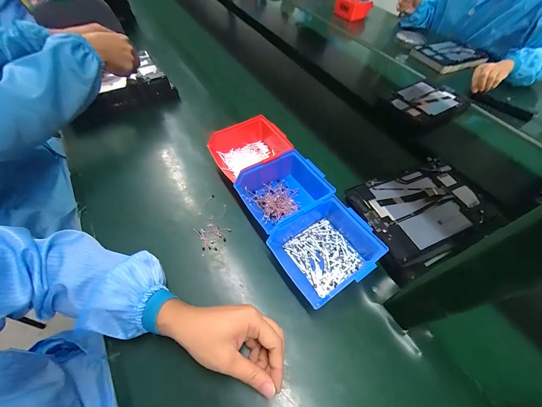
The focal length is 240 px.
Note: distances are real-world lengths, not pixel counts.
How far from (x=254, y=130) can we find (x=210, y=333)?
0.39 metres

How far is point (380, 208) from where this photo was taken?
1.368 ft

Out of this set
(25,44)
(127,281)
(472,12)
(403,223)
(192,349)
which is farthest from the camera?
(472,12)

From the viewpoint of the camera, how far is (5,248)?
28.5 cm

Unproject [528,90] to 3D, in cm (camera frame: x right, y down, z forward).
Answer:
(86.0, -37.5, 81.2)

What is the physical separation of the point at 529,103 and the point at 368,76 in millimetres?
617

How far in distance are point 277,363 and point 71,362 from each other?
364mm

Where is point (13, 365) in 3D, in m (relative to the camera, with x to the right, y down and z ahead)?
(-0.287, 0.180, 0.271)

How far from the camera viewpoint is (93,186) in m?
0.49

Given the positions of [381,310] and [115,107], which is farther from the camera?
[115,107]

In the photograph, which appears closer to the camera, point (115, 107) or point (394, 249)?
point (394, 249)

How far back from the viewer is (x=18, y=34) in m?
0.56

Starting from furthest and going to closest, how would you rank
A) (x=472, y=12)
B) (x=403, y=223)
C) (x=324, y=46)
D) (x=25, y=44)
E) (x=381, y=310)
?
(x=324, y=46), (x=472, y=12), (x=25, y=44), (x=403, y=223), (x=381, y=310)

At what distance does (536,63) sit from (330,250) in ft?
2.89

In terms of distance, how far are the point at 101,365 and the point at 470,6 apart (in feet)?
5.00

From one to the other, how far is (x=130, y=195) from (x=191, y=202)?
12.5 centimetres

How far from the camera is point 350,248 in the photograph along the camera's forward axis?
41.3cm

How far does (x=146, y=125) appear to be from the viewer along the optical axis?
60.6 centimetres

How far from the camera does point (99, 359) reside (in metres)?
0.40

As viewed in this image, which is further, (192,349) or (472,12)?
(472,12)

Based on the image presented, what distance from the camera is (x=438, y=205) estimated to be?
43.5 cm

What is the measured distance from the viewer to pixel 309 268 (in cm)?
39.0

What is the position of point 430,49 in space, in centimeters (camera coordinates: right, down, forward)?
(56.7, -54.6, 86.2)
